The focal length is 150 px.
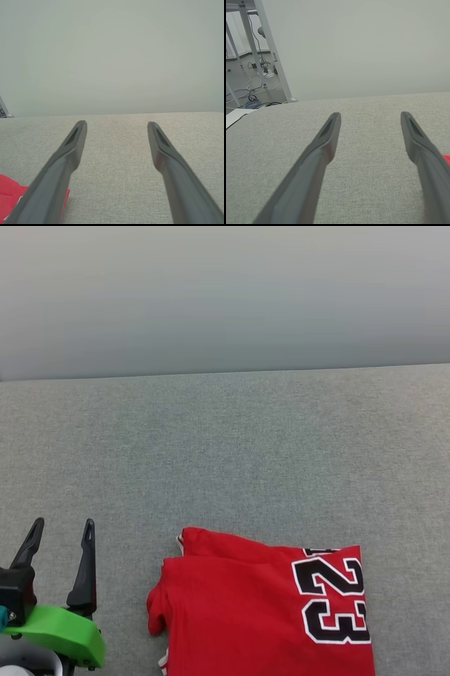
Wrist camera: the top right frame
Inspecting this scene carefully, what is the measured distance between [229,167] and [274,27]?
1.687ft

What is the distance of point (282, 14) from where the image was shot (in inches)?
22.42

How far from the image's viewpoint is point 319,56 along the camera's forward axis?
63.6 centimetres

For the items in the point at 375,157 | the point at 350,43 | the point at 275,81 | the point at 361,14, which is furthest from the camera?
the point at 275,81

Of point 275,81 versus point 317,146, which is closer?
point 317,146

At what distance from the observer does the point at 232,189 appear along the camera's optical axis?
26.4 cm

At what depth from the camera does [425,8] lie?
0.475 m

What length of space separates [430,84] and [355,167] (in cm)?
58.9

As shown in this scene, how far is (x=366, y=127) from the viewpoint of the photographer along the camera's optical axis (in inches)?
12.79

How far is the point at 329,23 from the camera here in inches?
22.02

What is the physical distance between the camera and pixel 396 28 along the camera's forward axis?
1.735 ft

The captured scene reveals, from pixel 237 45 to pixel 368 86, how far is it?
117.52 inches

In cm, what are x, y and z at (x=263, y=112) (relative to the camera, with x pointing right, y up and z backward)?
(-21.3, -0.2, -47.7)

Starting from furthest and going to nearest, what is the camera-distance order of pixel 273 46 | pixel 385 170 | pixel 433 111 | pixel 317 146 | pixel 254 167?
1. pixel 273 46
2. pixel 433 111
3. pixel 254 167
4. pixel 385 170
5. pixel 317 146

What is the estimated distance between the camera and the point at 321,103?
456mm

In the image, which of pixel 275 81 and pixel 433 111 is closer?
pixel 433 111

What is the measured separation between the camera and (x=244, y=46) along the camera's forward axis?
9.465 ft

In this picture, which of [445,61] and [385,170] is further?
[445,61]

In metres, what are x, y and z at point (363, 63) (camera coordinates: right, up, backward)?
(0.106, 0.204, -0.627)

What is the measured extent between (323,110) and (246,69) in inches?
94.02

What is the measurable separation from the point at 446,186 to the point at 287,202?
0.200 ft

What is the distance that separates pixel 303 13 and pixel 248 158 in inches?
19.87

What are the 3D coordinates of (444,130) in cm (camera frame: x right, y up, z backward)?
(21.5, -3.9, -27.6)
